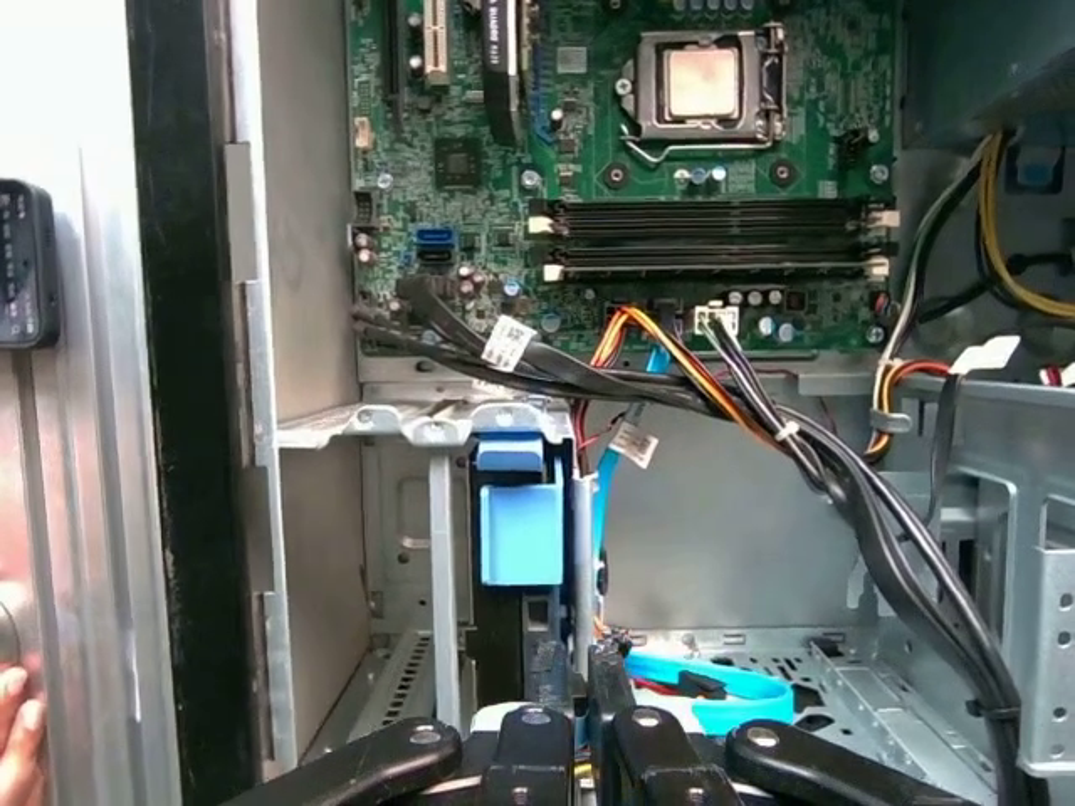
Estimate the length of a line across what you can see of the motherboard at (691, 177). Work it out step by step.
True size ≈ 24.2 cm
Endpoints: (353, 177), (891, 177)
Size in the image = 891 − 353 = 538 px
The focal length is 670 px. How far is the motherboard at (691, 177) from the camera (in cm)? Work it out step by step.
Depth = focal length × true size ÷ size in the image = 670 × 24.2 ÷ 538 = 30.1 cm
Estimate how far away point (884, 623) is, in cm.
31.6
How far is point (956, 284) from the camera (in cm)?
31.0
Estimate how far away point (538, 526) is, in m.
0.172
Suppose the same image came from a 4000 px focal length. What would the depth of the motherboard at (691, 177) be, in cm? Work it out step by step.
Depth = focal length × true size ÷ size in the image = 4000 × 24.2 ÷ 538 = 179.9 cm
